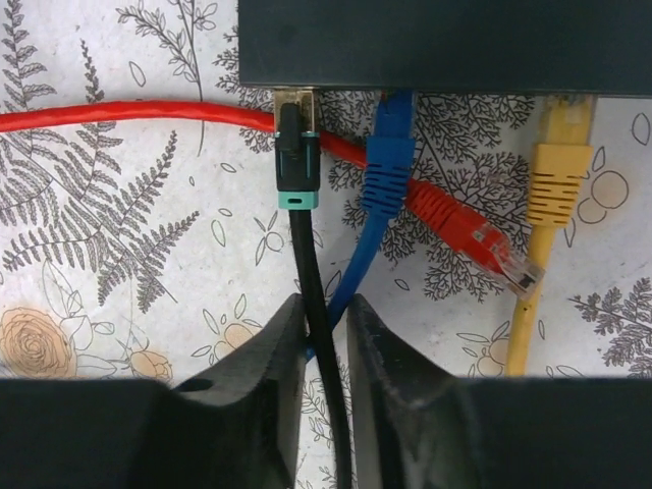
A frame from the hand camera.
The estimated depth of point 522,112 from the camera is 12.7cm.
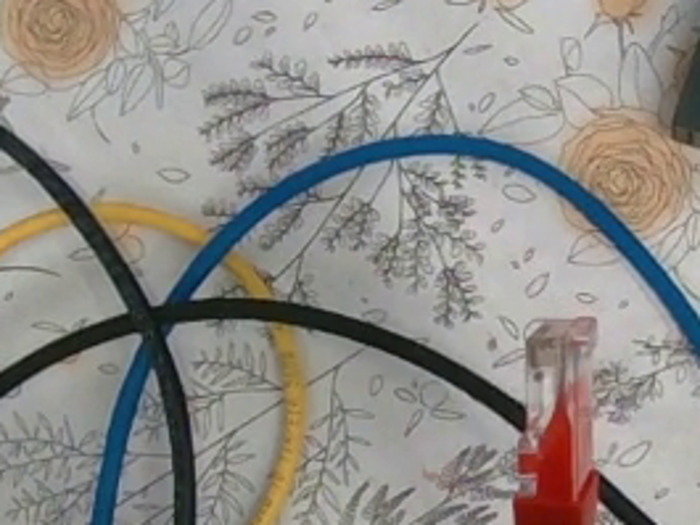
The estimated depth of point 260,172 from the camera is 36.2cm.
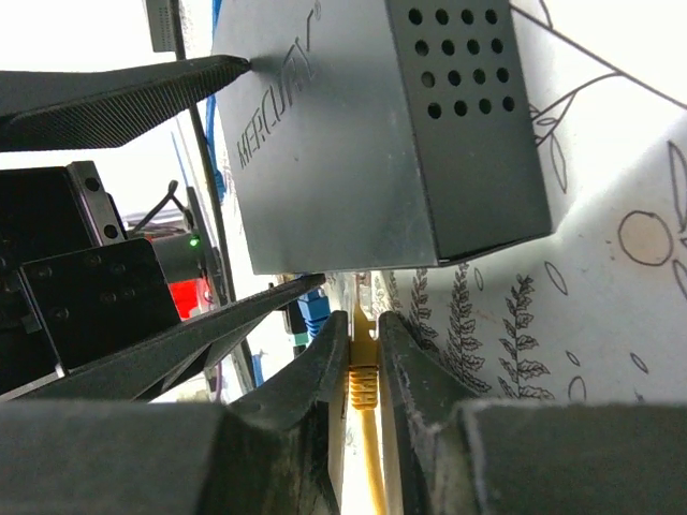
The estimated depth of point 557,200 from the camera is 7.9cm.
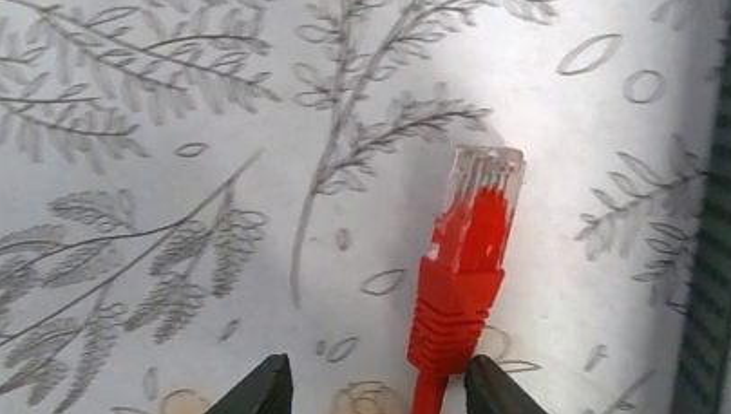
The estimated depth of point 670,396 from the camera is 14.5cm.
